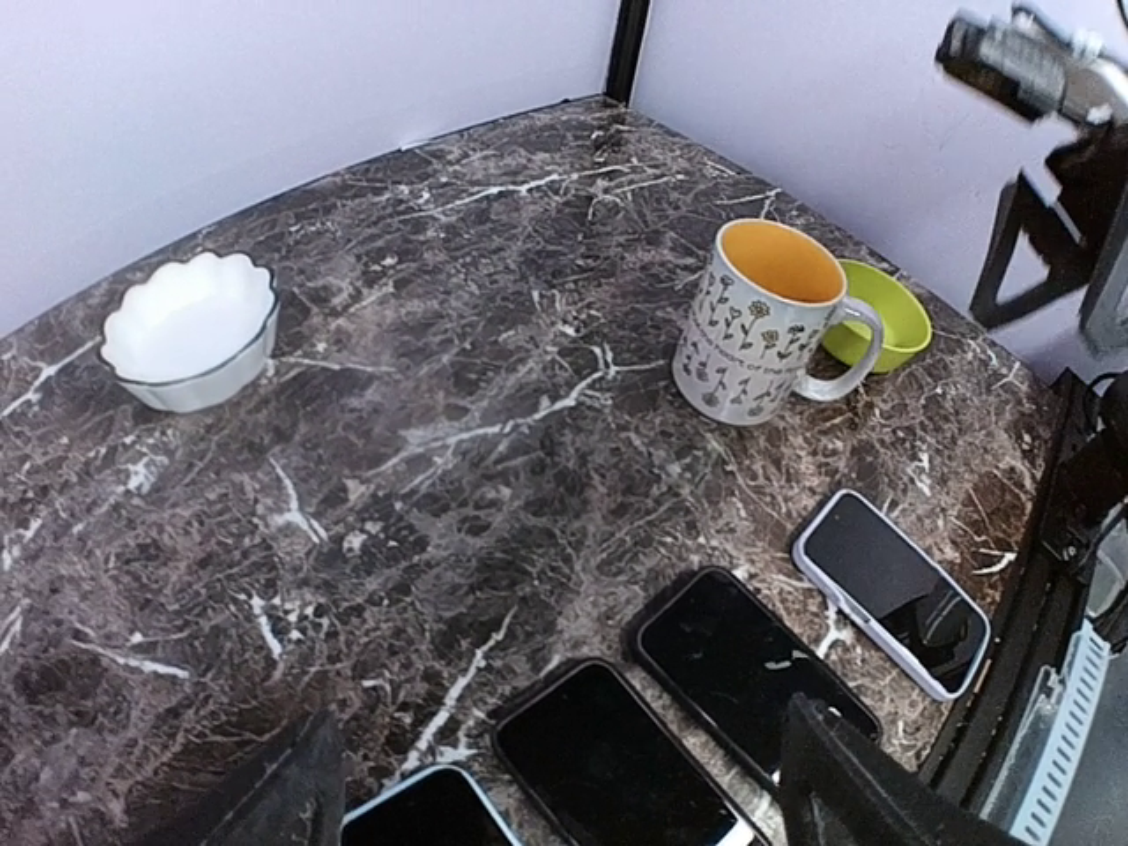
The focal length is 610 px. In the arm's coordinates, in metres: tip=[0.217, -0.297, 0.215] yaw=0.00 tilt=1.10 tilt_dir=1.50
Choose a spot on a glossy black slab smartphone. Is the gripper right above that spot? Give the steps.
Glossy black slab smartphone: at (711, 642)
Spot straight below the gripper: (505, 805)
Gap right in the image ~ 0.108 m
Gap up in the image ~ 0.083 m
Image right, in the arm's axes = (cos(yaw), sin(yaw)) = (cos(0.00), sin(0.00)) = (1.000, 0.000)
Image up, in the arm's axes = (-sin(yaw), cos(yaw)) = (0.000, 1.000)
Move = gap right * image right + gap up * image up = 0.108 * (1.000, 0.000) + 0.083 * (0.000, 1.000) = (0.108, 0.083) m
Target = tip + move = (0.217, -0.297) + (0.108, 0.083) = (0.325, -0.214) m
Length of the move = sqrt(0.108**2 + 0.083**2) = 0.136 m
Lined up (within 0.02 m)? 0.136 >= 0.02, so no
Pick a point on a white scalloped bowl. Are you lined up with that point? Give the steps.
White scalloped bowl: at (189, 335)
Spot straight below the gripper: (505, 805)
Gap right in the image ~ -0.248 m
Gap up in the image ~ 0.286 m
Image right, in the arm's axes = (cos(yaw), sin(yaw)) = (cos(0.00), sin(0.00)) = (1.000, 0.000)
Image up, in the arm's axes = (-sin(yaw), cos(yaw)) = (0.000, 1.000)
Move = gap right * image right + gap up * image up = -0.248 * (1.000, 0.000) + 0.286 * (0.000, 1.000) = (-0.248, 0.286) m
Target = tip + move = (0.217, -0.297) + (-0.248, 0.286) = (-0.031, -0.011) m
Length of the move = sqrt((-0.248)**2 + 0.286**2) = 0.379 m
Lined up (within 0.02 m)? 0.379 >= 0.02, so no
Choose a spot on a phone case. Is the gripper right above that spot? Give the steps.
Phone case: at (808, 568)
Spot straight below the gripper: (505, 805)
Gap right in the image ~ 0.180 m
Gap up in the image ~ 0.128 m
Image right, in the arm's axes = (cos(yaw), sin(yaw)) = (cos(0.00), sin(0.00)) = (1.000, 0.000)
Image up, in the arm's axes = (-sin(yaw), cos(yaw)) = (0.000, 1.000)
Move = gap right * image right + gap up * image up = 0.180 * (1.000, 0.000) + 0.128 * (0.000, 1.000) = (0.180, 0.128) m
Target = tip + move = (0.217, -0.297) + (0.180, 0.128) = (0.397, -0.169) m
Length of the move = sqrt(0.180**2 + 0.128**2) = 0.221 m
Lined up (within 0.02 m)? 0.221 >= 0.02, so no
